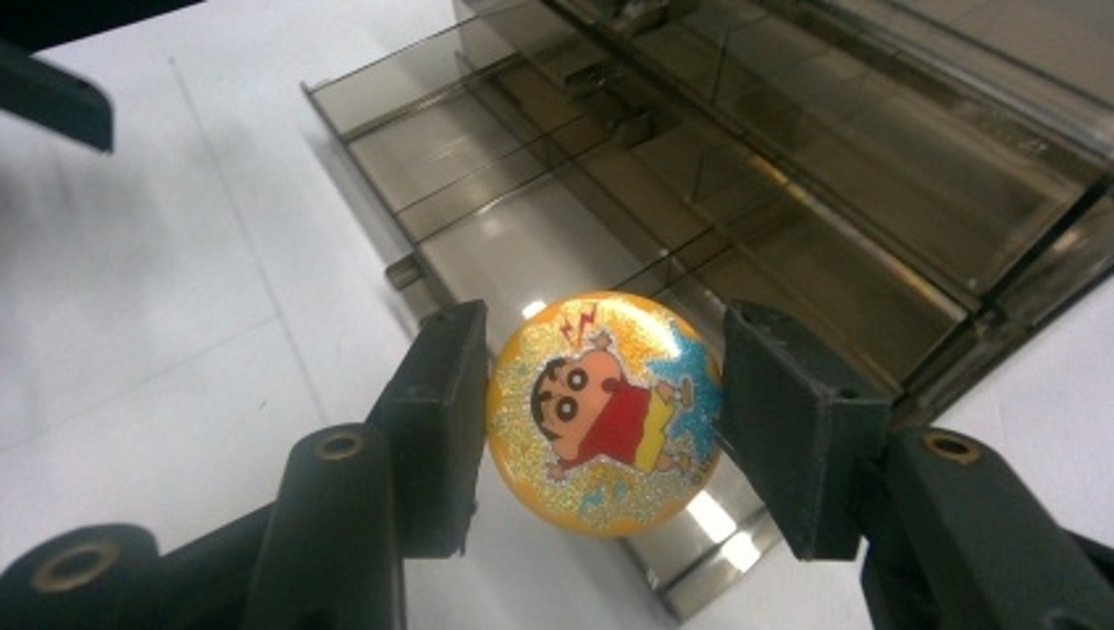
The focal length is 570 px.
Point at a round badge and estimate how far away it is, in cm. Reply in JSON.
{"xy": [605, 397], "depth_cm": 8.4}
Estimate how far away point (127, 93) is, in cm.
27.8
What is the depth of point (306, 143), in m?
0.250
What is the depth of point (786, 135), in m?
0.121
